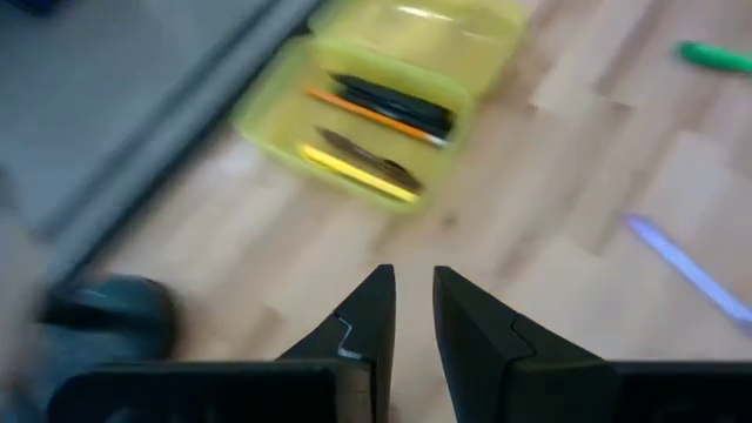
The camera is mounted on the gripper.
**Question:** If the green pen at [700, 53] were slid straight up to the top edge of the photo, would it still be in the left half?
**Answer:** no

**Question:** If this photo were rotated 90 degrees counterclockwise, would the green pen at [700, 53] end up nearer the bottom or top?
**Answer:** top

